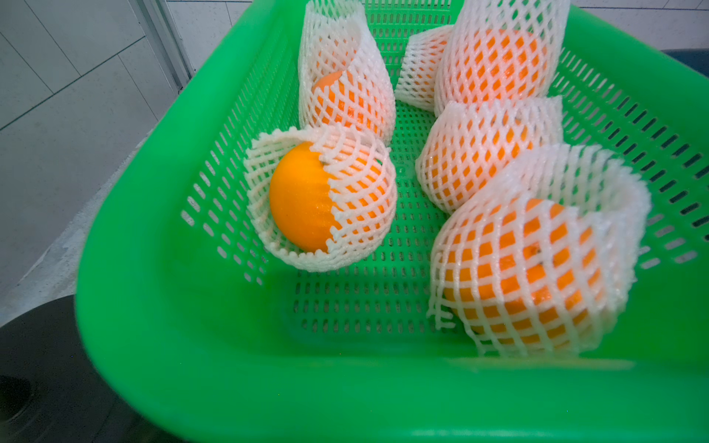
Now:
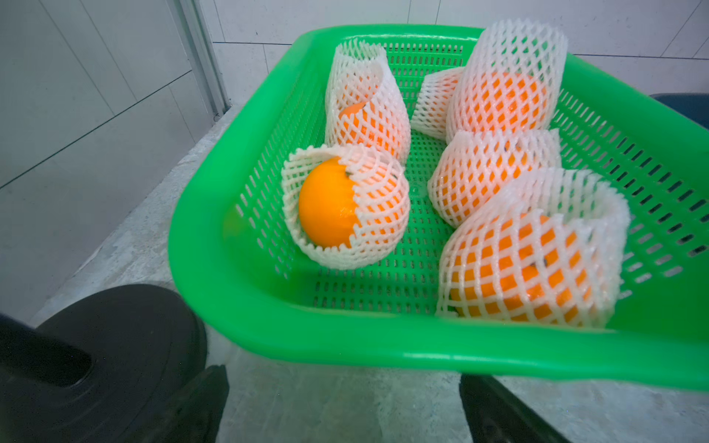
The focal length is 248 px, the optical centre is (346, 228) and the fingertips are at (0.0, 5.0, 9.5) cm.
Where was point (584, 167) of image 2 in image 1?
[588, 138]
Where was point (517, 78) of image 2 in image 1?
[515, 35]
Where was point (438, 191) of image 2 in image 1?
[427, 172]
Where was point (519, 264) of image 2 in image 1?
[523, 264]
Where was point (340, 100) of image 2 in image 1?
[314, 69]
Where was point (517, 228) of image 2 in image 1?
[522, 223]
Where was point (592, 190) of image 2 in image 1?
[601, 168]
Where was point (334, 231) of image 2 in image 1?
[310, 230]
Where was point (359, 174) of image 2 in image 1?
[335, 164]
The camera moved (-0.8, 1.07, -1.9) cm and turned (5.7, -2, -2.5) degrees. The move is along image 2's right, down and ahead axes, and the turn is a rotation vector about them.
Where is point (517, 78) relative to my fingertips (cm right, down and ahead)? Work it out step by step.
Same point in image 1: (515, 35)
Lens distortion: small
Corrected for the turn = (515, 35) rotated by (-5.7, 2, 2.5) degrees = (523, 75)
Disparity in x = 523 - 517 = 6 px, too small to triangulate
Estimated depth ≈ 19.6 cm
Right of the camera ≈ 13.6 cm
Down from the camera ≈ -11.2 cm
From the fingertips = (right, down, depth) - fingertips = (13.6, -11.2, 19.6) - (0.0, 5.0, 9.5) = (13.6, -16.2, 10.1) cm
Would the fingertips close on that exact spot? no
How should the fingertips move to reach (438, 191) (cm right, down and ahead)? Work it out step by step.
Same point in image 1: (427, 172)
Lens distortion: small
Corrected for the turn = (427, 172) rotated by (-5.7, 2, 2.5) degrees = (437, 201)
Disparity in y = 201 - 191 = 10 px
Pixels from centre = 201 - 228 = -27 px
Depth = (focal length × move down - pixels from centre × move ahead) / disparity = (248 × 1.07 - (-27) × (-1.9)) / 10 = (265.36 - 51.3) / 10 = 214.06 / 10 = 21.4 cm
Right of the camera ≈ 7.9 cm
Down from the camera ≈ -3.0 cm
From the fingertips = (right, down, depth) - fingertips = (7.9, -3.0, 21.4) - (0.0, 5.0, 9.5) = (7.9, -8.0, 11.9) cm
Would the fingertips close on that exact spot? no
